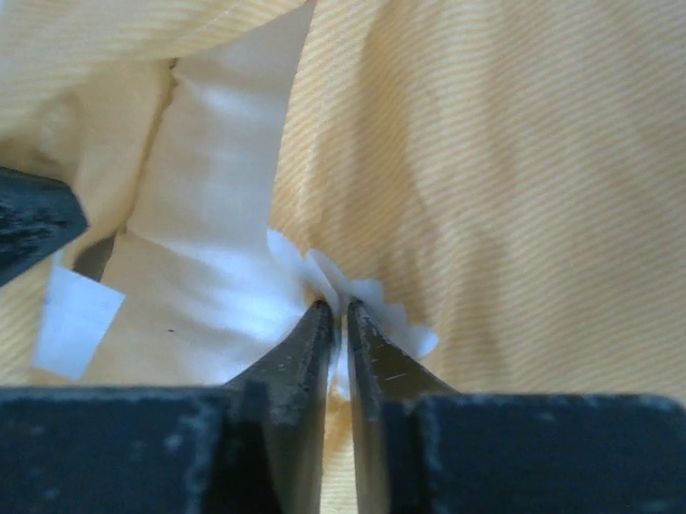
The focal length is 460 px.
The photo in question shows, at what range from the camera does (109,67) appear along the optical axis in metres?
0.12

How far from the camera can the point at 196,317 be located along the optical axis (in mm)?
139

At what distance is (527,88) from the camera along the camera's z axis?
119mm

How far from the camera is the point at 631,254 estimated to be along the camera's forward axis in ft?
0.39

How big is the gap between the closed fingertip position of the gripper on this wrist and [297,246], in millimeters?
30

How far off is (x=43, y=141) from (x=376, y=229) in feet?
0.28

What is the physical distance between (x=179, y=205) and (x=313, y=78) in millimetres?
54

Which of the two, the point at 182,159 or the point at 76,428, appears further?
the point at 182,159

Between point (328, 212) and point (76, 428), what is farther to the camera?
point (328, 212)

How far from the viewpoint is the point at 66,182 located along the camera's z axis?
4.49 inches

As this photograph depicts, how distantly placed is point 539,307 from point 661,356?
3.7cm

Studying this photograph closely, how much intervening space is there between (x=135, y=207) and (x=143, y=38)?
0.05 m

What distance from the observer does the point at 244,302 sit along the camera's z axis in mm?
138

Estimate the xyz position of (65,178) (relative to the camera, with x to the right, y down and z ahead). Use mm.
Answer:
(-69, -20, 114)

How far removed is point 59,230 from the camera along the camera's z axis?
0.10m

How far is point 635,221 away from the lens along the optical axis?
0.12 m

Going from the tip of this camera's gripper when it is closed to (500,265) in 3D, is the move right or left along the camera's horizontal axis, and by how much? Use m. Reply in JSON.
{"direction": "right", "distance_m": 0.043}

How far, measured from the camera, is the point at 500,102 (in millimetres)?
120

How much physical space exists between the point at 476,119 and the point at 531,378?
0.07 m

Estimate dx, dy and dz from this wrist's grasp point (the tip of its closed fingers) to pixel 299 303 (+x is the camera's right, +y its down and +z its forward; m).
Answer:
(-0.011, -0.004, -0.012)

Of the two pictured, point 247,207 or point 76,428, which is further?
point 247,207

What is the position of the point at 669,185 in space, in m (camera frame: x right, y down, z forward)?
(0.086, -0.019, 0.121)

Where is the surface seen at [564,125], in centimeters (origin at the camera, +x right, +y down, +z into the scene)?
(5.7, -3.4, 11.8)

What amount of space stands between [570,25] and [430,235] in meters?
0.07
